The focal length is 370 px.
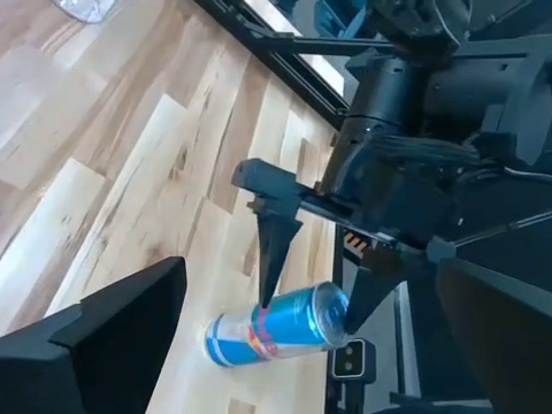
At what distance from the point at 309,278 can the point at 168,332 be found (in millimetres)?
418

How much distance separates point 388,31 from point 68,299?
31.6 centimetres

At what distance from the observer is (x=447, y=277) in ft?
0.331

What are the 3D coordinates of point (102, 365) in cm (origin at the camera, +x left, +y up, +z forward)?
(3.1, -2.8, 6.6)

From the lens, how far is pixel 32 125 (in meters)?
0.326

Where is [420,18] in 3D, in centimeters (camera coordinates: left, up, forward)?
(-9.6, 12.5, 24.6)

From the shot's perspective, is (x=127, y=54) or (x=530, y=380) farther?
(x=127, y=54)

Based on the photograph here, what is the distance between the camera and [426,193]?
225 mm

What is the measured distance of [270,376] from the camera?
0.398 metres

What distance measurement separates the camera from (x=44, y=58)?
1.172 feet

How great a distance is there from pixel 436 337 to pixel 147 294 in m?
2.313

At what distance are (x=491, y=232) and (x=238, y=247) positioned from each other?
207.7 centimetres

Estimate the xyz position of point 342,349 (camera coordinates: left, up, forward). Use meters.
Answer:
(-0.082, -0.175, 0.456)

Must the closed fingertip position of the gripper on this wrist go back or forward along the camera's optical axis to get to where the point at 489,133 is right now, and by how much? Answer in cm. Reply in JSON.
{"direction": "forward", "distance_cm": 10.7}

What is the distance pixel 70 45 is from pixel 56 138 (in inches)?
4.51

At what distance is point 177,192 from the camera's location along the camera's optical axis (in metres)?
0.406

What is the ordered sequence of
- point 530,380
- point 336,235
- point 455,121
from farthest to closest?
point 336,235, point 455,121, point 530,380

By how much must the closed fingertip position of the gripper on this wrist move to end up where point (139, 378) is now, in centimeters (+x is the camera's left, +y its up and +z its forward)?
(4.1, -1.7, -2.9)

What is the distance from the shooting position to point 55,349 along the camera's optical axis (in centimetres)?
5.7

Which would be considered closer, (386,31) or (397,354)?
(386,31)

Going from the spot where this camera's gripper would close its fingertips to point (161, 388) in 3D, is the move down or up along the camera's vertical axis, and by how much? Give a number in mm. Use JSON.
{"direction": "down", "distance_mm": 135}

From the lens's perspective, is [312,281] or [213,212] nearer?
[213,212]

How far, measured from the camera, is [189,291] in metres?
0.370

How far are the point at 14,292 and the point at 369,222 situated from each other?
259 mm

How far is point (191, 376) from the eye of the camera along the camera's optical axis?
1.110 feet

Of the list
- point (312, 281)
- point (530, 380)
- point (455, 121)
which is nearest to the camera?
point (530, 380)

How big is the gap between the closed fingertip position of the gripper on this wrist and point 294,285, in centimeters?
37.5
